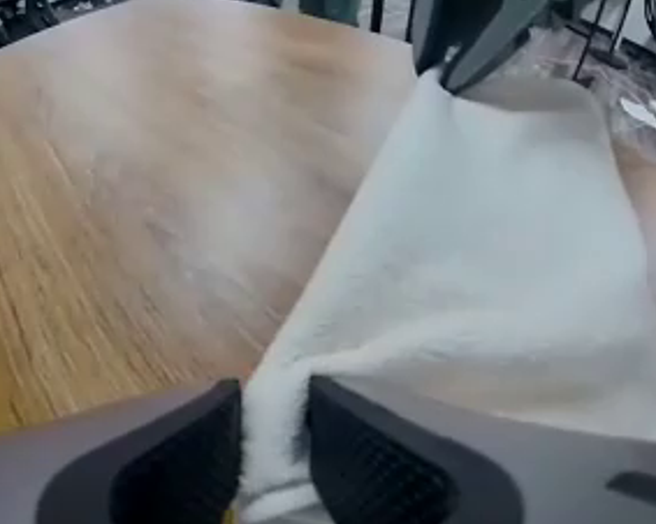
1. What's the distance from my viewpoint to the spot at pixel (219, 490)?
Approximately 93 millimetres.
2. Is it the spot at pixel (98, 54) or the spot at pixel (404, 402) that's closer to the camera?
The spot at pixel (404, 402).
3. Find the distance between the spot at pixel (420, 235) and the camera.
Approximately 165 millimetres.
